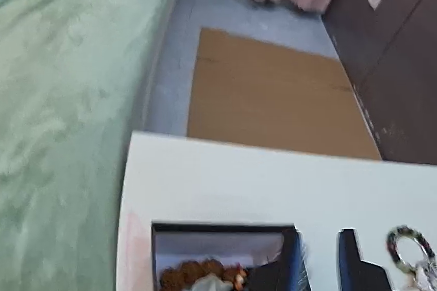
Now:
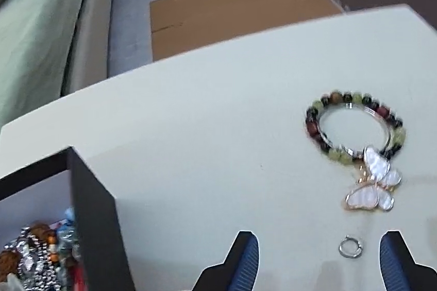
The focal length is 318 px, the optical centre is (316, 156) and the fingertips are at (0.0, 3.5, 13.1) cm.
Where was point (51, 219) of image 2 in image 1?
[221, 257]
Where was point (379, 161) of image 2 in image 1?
[423, 276]
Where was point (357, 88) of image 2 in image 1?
[415, 226]
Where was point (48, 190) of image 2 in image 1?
[231, 239]
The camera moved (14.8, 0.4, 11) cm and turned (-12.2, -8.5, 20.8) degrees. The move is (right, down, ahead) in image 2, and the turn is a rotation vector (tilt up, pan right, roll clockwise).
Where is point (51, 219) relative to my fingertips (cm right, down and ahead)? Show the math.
Match in image 1: (221, 257)
Lens distortion: too large to triangulate
Depth ≈ 14.0 cm
Right of the camera ≈ -16.1 cm
Down from the camera ≈ 3.8 cm
Offset = (right, down, depth) - fingertips = (-16.1, 3.8, 14.0) - (0.0, 3.5, 13.1) = (-16.1, 0.3, 0.9) cm
Between the fingers? no
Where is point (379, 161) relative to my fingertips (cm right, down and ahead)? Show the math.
Match in image 1: (423, 276)
Lens distortion: too large to triangulate
Depth ≈ 19.2 cm
Right of the camera = (x - centre x) · depth / focal length = (379 - 316) · 19.2 / 318 = 3.8 cm
Down from the camera = (y - centre y) · depth / focal length = (161 - 156) · 19.2 / 318 = 0.3 cm
Offset = (right, down, depth) - fingertips = (3.8, 0.3, 19.2) - (0.0, 3.5, 13.1) = (3.8, -3.2, 6.1) cm
Between the fingers? no
